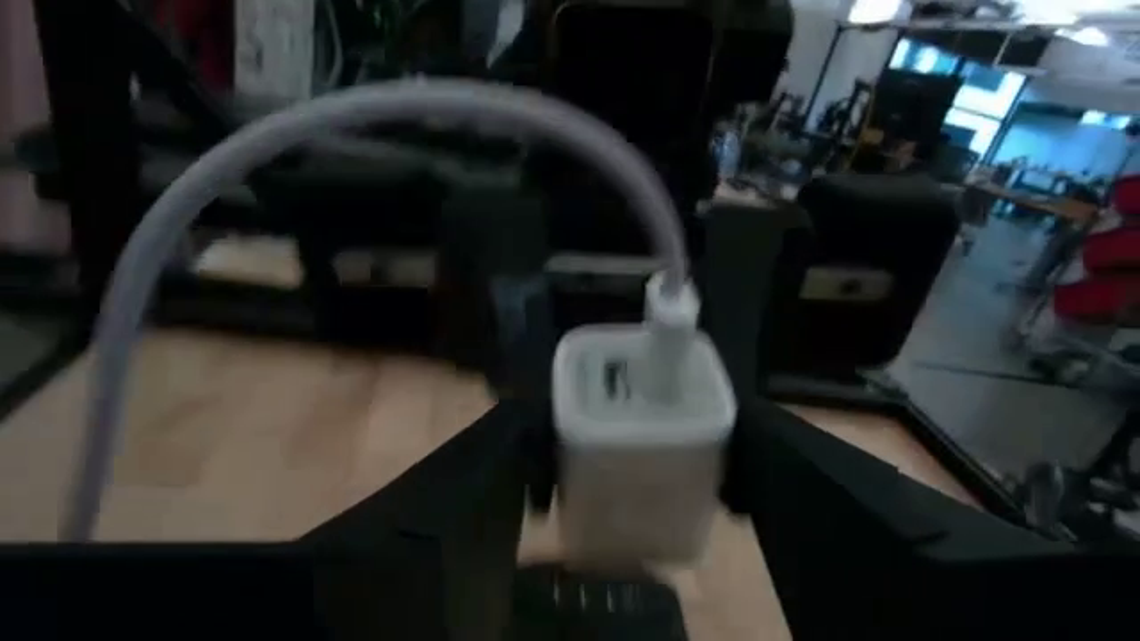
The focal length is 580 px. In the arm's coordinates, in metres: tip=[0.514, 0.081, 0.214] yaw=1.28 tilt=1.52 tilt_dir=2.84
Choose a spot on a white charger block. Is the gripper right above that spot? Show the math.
White charger block: pixel (643, 442)
Going straight down, the gripper lands: below the picture
Error right in the picture ≈ 0.001 m
Error up in the picture ≈ -0.012 m (measured parallel to the ground, though from here the point appears above the landing spot)
Picture right, in the arm's axes = (cos(yaw), sin(yaw)) = (cos(1.28), sin(1.28)) = (0.287, 0.958)
Picture up, in the arm's axes = (-sin(yaw), cos(yaw)) = (-0.958, 0.287)
Move = error right × picture right + error up × picture up = 0.001 × (0.287, 0.958) + (-0.012) × (-0.958, 0.287) = (0.012, -0.002) m
Target = tip + move = (0.514, 0.081) + (0.012, -0.002) = (0.526, 0.079) m
Distance to move = √(0.012² + (-0.002)²) = 0.012 m
Lined up (within 0.02 m)? 0.012 < 0.02, so yes
